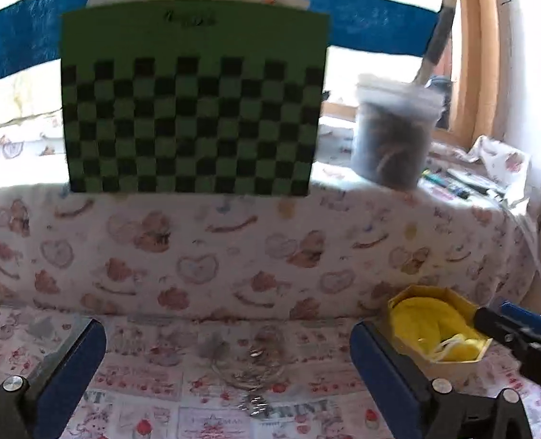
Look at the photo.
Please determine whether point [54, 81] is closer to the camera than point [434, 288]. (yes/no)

Yes

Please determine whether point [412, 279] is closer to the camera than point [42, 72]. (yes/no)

No

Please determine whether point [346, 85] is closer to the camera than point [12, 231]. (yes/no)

No

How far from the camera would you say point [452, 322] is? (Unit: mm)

About 263 millimetres.

